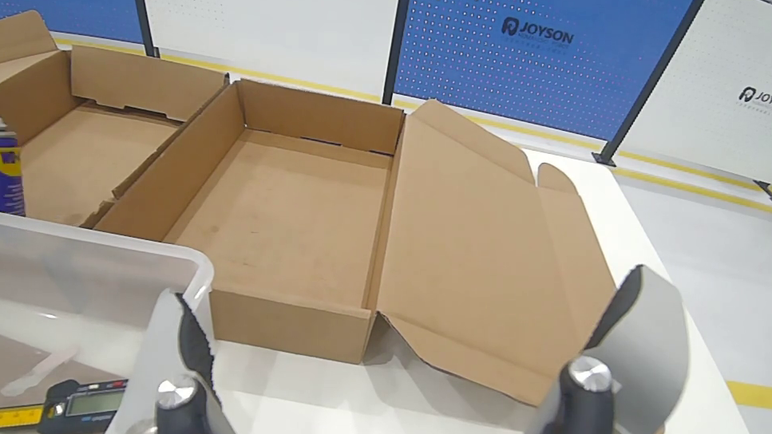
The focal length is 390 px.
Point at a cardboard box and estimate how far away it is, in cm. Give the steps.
Pixel: (329, 213)
Edges: (135, 179), (611, 279)
Apparent size = √((611 - 135)² + (279 - 179)²) = 486 px
True size ≈ 47.6 cm
Depth = focal length · true size / apparent size = 390 · 47.6 / 486 = 38.2 cm
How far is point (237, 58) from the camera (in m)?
2.337
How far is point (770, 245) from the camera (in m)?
2.012
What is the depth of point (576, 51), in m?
2.067
